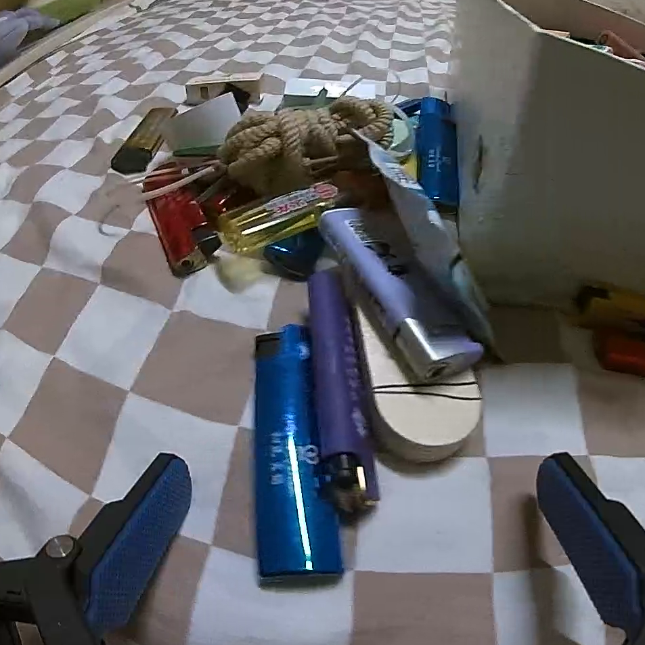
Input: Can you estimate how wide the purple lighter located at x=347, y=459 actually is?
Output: 1.4 cm
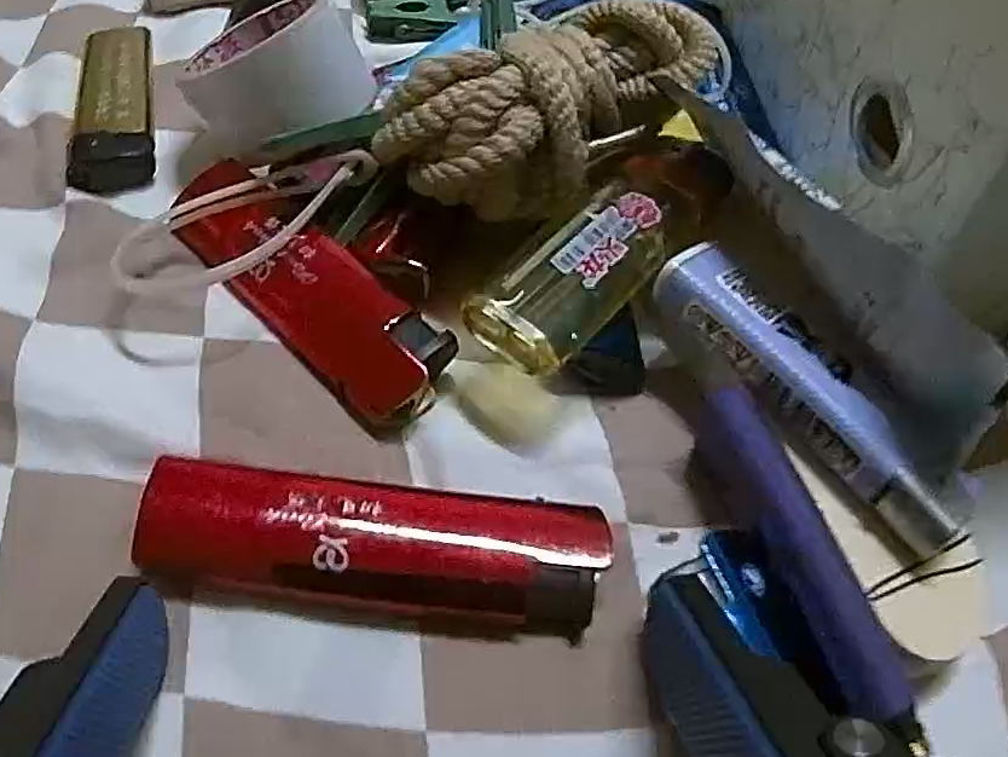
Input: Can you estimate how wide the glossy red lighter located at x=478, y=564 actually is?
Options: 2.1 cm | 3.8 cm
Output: 2.1 cm
